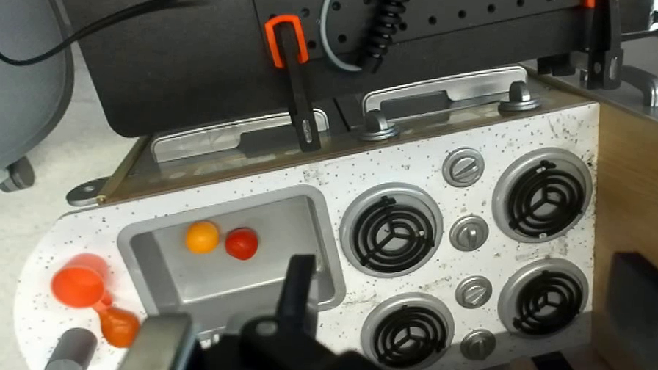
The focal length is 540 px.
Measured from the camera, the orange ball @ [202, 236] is 67 centimetres away.
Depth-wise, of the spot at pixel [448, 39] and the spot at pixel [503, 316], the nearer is the spot at pixel [448, 39].
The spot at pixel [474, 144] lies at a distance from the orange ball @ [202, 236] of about 35 centimetres.
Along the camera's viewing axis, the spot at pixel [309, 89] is 49 centimetres out.
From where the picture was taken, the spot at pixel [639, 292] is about 14 centimetres away.
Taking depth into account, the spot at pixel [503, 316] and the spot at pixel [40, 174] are 97 centimetres apart.
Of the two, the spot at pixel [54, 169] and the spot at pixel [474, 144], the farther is the spot at pixel [54, 169].
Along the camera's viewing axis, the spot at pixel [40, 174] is 118 centimetres out.
